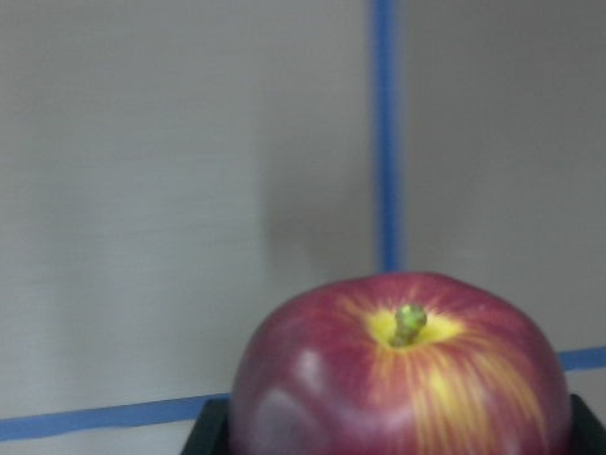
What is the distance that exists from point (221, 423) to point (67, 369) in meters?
0.153

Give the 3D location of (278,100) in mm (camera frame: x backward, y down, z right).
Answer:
(-254, -54, -10)

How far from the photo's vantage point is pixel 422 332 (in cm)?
14.1

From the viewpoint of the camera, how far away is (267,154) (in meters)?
0.257

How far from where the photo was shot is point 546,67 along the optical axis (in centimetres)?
25.4

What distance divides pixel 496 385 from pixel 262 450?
5.4 centimetres

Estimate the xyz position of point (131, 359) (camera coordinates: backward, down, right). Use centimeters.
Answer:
(-27.0, 5.8, -7.5)

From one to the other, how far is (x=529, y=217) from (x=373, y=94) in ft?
0.298

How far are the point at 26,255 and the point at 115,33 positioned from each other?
10.1cm

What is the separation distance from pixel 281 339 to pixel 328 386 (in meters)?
0.023

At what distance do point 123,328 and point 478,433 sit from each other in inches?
7.29

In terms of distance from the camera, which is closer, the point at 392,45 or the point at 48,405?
the point at 392,45

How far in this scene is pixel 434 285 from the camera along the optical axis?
15.6 cm

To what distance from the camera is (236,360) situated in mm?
271

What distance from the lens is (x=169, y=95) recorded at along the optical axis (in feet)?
0.828

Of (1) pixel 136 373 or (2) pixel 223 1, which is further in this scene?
(1) pixel 136 373

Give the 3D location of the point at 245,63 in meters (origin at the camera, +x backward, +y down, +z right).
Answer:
(-0.251, -0.069, -0.024)

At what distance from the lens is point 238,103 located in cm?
25.4

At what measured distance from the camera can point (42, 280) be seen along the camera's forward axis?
263 mm

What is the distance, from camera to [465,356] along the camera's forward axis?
133 mm

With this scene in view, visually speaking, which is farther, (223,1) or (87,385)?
(87,385)
